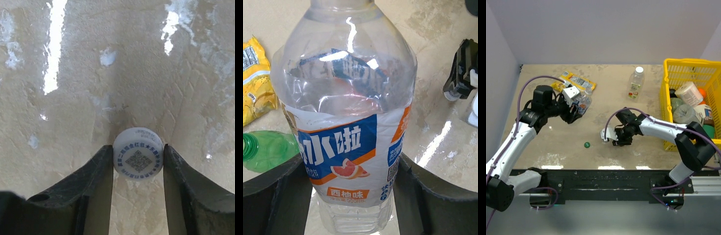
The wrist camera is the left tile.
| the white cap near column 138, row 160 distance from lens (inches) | 5.5 |
